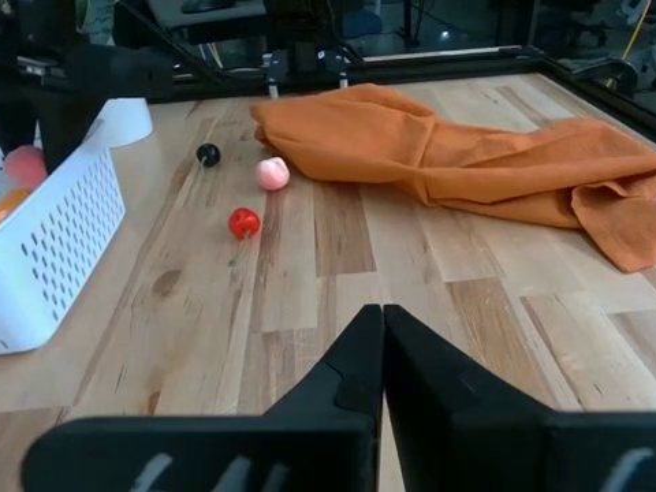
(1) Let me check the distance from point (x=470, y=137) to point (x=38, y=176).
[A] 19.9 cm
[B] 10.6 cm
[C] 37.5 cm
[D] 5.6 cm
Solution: [C] 37.5 cm
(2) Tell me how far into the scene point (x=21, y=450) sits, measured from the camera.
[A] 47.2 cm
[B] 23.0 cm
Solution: [B] 23.0 cm
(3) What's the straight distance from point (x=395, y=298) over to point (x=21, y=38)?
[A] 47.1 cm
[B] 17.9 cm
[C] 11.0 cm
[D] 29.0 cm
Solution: [D] 29.0 cm
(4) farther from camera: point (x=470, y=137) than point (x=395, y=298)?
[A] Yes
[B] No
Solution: [A] Yes
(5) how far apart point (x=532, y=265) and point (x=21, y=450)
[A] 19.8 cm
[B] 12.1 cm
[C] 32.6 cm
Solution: [C] 32.6 cm
